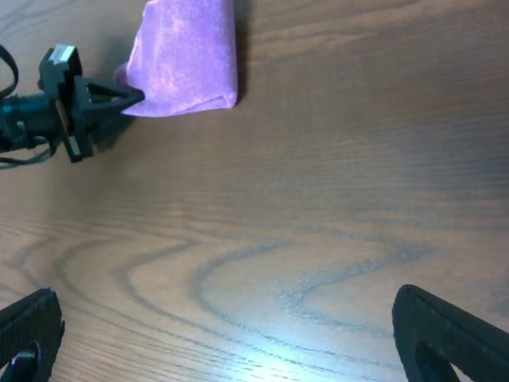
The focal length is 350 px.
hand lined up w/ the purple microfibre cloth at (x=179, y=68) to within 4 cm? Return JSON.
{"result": false}
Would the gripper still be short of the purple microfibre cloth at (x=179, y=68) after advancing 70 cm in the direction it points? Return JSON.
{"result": false}
